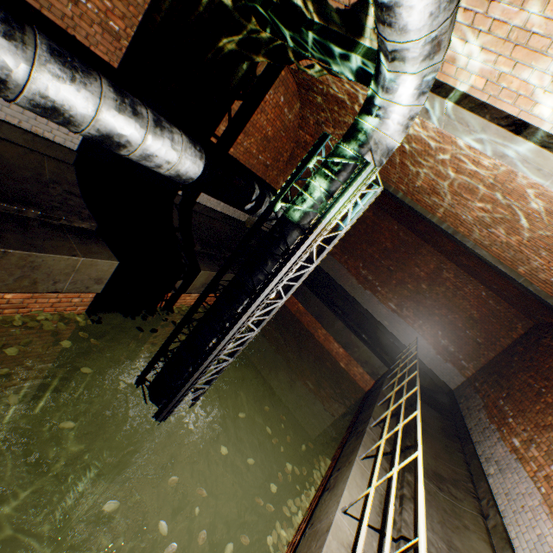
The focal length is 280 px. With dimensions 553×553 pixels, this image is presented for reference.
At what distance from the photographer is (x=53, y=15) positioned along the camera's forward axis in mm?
3793

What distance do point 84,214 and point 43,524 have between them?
233 inches

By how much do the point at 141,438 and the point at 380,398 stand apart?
5722 millimetres

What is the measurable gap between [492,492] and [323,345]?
252 inches

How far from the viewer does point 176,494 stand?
7.12m

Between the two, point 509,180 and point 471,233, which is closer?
point 509,180

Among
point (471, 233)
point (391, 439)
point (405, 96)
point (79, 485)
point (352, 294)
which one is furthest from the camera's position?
point (352, 294)

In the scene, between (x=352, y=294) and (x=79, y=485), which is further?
(x=352, y=294)

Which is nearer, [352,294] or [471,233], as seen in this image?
[471,233]

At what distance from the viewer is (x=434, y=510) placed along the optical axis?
179 inches

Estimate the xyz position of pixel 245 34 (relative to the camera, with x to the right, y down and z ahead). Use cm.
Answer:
(-53, -419, 479)

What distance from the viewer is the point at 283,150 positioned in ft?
28.9

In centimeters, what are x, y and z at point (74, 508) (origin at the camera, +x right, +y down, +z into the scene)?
(-356, 410, 488)

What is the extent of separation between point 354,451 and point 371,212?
1035cm

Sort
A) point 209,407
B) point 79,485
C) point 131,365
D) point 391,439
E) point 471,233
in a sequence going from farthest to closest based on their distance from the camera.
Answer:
1. point 209,407
2. point 131,365
3. point 471,233
4. point 391,439
5. point 79,485

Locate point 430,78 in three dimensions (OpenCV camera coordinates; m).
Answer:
(1.46, -1.88, 2.62)

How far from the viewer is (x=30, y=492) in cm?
539

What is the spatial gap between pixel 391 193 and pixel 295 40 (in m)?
4.87

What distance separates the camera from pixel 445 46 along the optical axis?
2.38 meters

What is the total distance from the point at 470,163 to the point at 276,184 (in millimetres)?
6023

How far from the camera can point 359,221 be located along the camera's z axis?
42.6 ft

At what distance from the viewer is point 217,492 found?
25.0 ft

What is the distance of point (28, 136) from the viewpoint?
4.41 meters
